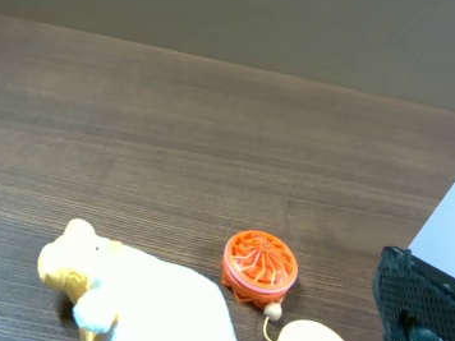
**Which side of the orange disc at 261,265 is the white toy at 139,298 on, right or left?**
left

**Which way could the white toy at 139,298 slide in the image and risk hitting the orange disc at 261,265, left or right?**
right

